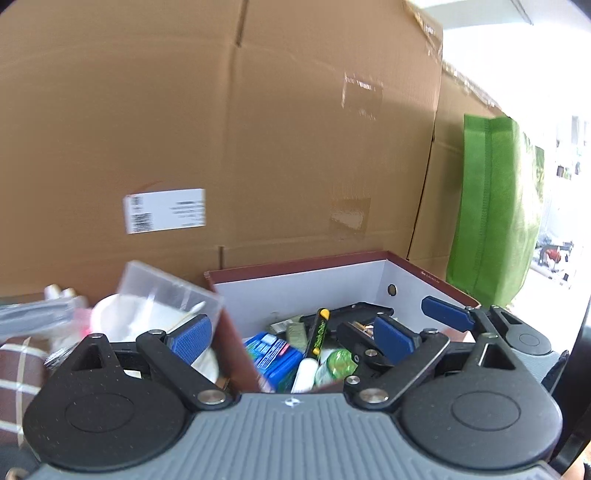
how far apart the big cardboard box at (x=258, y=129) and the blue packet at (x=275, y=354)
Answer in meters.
Between the big cardboard box at (x=258, y=129) and the blue packet at (x=275, y=354), the distance is 0.228 meters.
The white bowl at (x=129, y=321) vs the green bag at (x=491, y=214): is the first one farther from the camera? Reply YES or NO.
NO
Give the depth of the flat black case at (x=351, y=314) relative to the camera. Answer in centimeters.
From the viewpoint of this photo, the flat black case at (x=351, y=314) is 39.6 centimeters away.
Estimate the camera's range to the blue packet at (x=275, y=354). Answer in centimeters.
The blue packet at (x=275, y=354) sits 25.8 centimeters from the camera.
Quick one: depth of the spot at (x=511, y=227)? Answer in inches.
From the viewpoint of this photo, the spot at (x=511, y=227) is 13.1 inches away.
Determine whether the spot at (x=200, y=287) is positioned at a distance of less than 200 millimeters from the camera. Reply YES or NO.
NO
